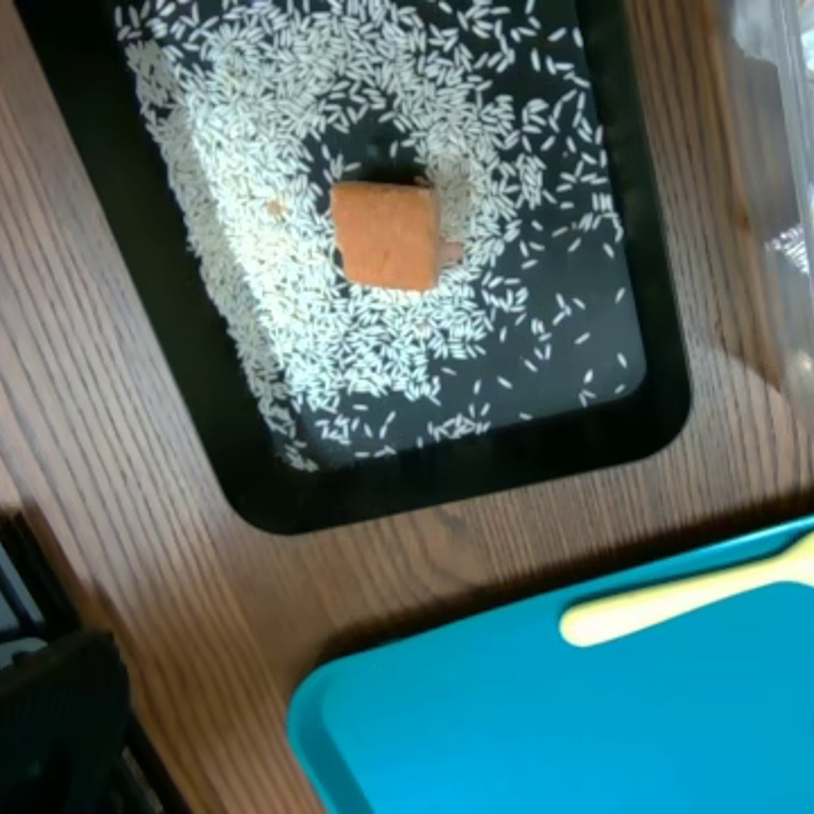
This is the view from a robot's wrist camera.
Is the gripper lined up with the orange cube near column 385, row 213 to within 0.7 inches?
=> No
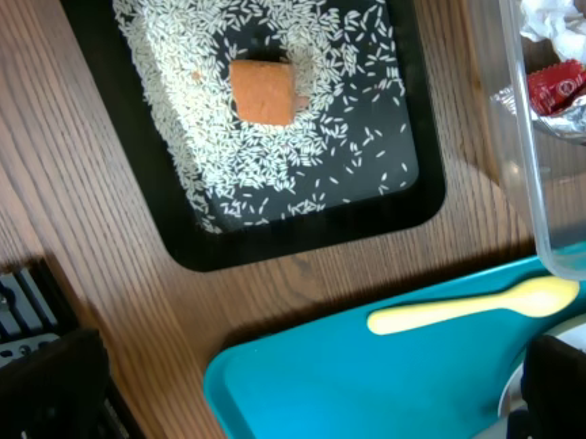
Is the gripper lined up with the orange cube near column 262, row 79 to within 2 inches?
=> Yes
